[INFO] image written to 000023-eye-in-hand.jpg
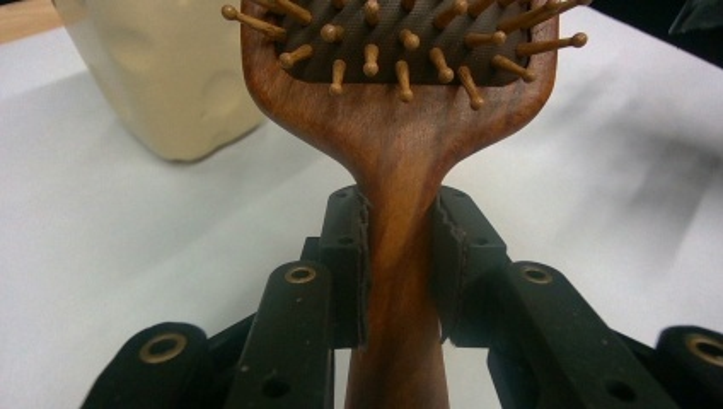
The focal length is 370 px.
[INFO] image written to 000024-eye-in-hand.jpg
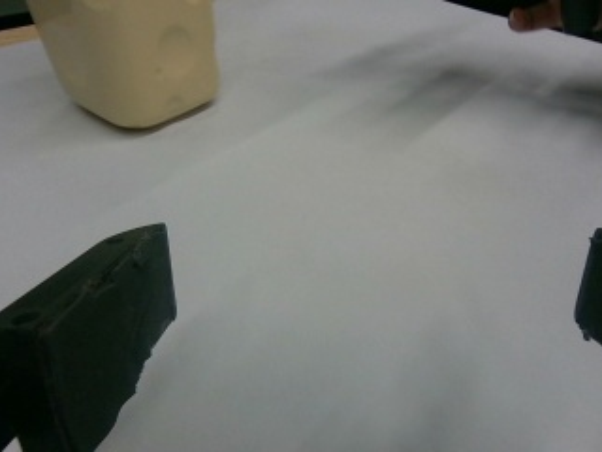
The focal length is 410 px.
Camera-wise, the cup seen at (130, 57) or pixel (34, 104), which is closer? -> cup seen at (130, 57)
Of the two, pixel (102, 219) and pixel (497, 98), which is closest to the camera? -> pixel (102, 219)
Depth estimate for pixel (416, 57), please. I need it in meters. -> 0.388
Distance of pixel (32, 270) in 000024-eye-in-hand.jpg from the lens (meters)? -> 0.191
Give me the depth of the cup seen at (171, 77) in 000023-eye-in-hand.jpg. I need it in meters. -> 0.182
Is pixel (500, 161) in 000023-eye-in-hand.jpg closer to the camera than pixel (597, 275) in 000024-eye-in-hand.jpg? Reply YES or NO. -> NO
